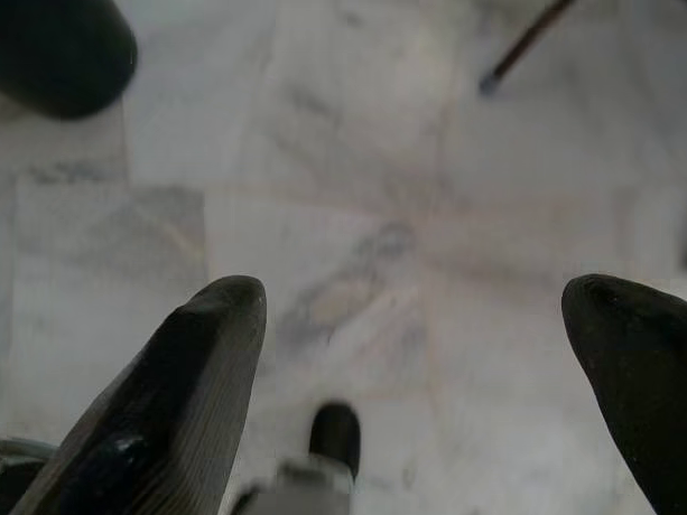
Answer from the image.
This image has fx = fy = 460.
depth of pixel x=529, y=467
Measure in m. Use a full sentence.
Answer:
From the viewpoint of this photo, pixel x=529, y=467 is 0.601 metres away.
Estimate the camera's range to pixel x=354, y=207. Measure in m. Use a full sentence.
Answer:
Pixel x=354, y=207 lies at roughly 0.678 metres from the camera.
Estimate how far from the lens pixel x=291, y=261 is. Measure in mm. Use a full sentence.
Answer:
Pixel x=291, y=261 appears at a camera distance of 666 millimetres.
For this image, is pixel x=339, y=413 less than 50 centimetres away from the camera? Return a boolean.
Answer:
False
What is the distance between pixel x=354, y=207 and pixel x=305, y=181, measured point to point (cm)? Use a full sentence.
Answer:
The distance of pixel x=354, y=207 from pixel x=305, y=181 is about 8.6 centimetres.
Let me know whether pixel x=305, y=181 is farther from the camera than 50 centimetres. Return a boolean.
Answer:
True
